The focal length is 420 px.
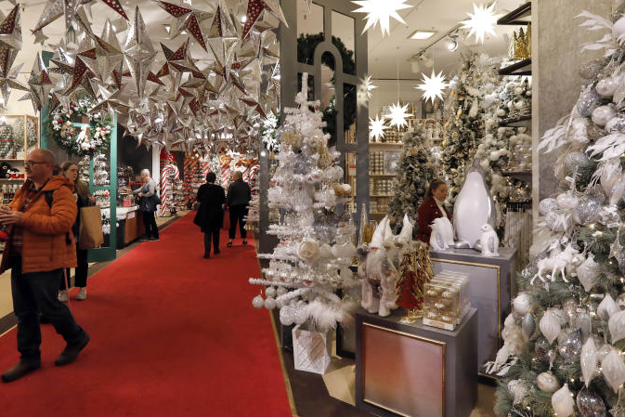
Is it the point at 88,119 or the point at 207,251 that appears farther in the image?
the point at 207,251

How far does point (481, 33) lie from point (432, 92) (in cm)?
254

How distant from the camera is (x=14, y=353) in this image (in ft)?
11.4

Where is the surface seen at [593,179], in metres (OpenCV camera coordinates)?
(1.22, -0.14, 1.98)

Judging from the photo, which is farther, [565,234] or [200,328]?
[200,328]

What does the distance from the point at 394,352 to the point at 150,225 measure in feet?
26.1

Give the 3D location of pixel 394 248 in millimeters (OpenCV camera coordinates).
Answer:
(547, 264, 2988)

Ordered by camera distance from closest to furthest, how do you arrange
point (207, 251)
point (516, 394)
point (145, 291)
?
point (516, 394) → point (145, 291) → point (207, 251)

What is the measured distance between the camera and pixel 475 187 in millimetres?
3545

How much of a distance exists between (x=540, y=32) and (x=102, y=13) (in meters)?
5.48

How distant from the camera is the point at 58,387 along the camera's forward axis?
9.63ft

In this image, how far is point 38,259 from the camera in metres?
2.94

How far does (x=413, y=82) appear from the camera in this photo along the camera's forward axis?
34.3 ft

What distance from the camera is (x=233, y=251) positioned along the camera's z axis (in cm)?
857

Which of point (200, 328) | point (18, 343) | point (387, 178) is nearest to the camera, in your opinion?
point (18, 343)

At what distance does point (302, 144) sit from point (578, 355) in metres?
2.28

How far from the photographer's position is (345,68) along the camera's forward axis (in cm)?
438

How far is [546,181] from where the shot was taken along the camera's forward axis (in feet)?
12.3

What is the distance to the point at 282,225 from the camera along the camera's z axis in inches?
144

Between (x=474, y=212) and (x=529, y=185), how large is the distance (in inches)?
96.0

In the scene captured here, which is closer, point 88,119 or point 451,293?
point 451,293

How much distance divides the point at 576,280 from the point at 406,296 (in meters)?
1.03

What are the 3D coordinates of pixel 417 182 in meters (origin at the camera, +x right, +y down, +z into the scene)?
(1.77, -0.47, 7.42)
